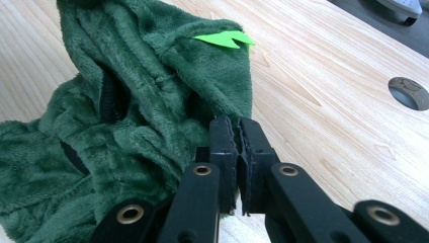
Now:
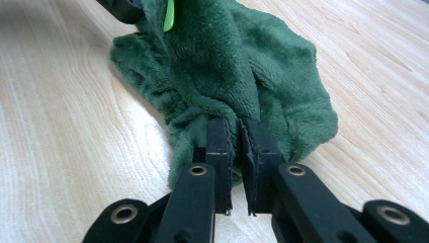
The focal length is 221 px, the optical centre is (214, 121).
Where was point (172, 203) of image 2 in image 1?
on the gripper
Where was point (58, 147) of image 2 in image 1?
out of view
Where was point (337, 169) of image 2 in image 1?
out of view
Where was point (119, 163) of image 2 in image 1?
out of view
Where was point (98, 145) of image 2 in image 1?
out of view
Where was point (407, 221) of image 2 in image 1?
on the gripper
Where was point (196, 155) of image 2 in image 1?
on the gripper
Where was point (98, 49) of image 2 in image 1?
out of view
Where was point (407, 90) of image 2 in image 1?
[313, 133]
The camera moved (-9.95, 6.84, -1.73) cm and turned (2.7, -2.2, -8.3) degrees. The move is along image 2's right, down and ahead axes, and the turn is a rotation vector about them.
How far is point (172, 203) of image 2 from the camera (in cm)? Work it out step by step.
Match in image 1: it moves with the camera, so can't triangulate
Depth ≈ 5.5 cm
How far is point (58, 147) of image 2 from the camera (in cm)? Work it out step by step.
Match in image 1: out of view, so can't triangulate
Depth ≈ 14.4 cm
